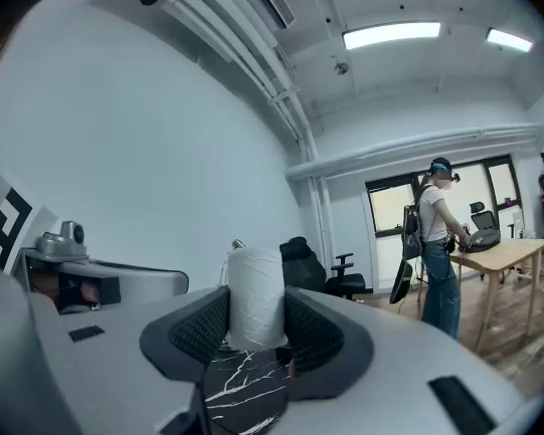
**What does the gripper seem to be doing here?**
Gripping a white roll

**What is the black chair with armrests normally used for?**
It is normally used for sitting at a desk.

**Out of the roll near (256, 293) and the spot at pixel (248, 177), which is closer in?**
the roll near (256, 293)

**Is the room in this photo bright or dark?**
Bright

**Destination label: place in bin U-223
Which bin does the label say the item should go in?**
Bin U-223

